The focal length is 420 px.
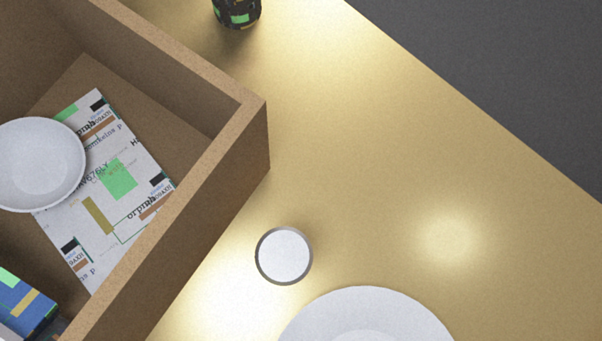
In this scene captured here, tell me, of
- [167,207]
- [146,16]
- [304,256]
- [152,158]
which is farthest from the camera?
[146,16]

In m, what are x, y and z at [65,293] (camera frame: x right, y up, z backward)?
(-0.267, -0.140, -0.480)

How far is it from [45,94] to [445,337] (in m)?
0.567

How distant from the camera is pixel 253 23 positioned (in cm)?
56.2

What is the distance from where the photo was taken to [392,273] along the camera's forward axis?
1.666 ft

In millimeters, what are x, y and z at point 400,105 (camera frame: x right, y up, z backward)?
(131, 86, -558)

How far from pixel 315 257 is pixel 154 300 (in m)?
0.193

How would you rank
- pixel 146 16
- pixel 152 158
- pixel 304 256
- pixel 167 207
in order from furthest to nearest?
pixel 146 16 → pixel 152 158 → pixel 304 256 → pixel 167 207

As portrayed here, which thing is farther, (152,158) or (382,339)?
(152,158)

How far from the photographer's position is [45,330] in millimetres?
412

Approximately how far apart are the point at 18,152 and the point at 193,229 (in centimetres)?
27.8

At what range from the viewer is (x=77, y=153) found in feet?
1.604

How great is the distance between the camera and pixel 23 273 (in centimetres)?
48.2

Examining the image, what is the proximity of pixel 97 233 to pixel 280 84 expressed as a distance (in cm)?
28.7

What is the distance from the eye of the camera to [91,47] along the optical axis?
1.601 feet

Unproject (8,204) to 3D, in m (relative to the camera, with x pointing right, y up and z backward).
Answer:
(-0.314, -0.036, -0.454)

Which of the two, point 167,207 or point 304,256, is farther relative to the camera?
point 304,256

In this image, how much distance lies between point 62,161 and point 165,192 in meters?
0.126

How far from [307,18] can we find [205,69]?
0.305m

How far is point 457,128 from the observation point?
1.822 ft

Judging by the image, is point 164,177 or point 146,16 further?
point 146,16

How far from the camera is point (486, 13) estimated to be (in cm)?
136.5

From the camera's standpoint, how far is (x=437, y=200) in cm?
53.2
